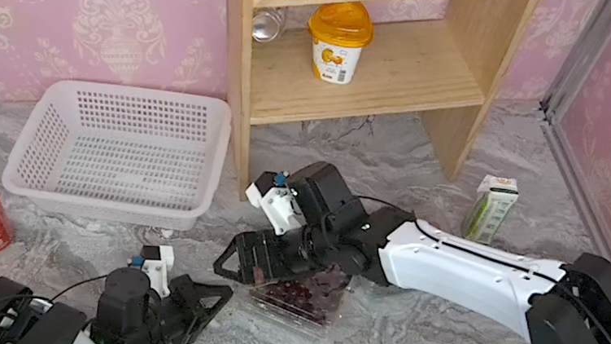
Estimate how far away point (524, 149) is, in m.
1.164
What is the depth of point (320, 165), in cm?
74.2
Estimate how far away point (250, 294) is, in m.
0.947
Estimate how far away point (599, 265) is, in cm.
50.5
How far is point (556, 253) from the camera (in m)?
1.018
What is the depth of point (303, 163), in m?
1.145
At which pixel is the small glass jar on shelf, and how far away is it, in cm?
(267, 22), 96.4 cm
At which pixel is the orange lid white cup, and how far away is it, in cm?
(338, 33), 89.4 cm
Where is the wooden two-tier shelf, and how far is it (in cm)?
(362, 14), 91.0 cm
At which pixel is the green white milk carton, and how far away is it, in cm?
(496, 196), 92.6 cm
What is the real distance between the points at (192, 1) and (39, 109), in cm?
33.7
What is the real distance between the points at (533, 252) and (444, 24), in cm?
41.8
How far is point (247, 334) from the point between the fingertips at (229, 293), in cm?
7.4
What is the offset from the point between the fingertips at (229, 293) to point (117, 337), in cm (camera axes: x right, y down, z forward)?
-13.7, 1.8, -16.8
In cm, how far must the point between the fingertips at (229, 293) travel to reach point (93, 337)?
22.8
